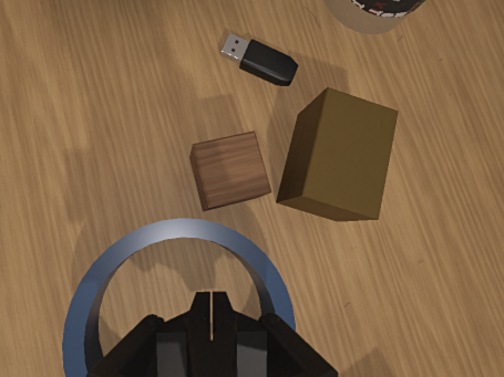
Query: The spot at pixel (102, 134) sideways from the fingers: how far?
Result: Maybe 2.1 inches left.
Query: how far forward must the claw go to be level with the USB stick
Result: It's 1.7 inches.
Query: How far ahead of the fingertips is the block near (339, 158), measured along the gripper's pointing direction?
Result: 0.3 inches or so.
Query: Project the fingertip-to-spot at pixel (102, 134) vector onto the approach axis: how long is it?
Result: 1.3 inches.
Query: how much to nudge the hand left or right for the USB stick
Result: Probably 1.0 inches right.
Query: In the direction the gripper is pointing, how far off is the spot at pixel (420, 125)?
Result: It's 2.2 inches.
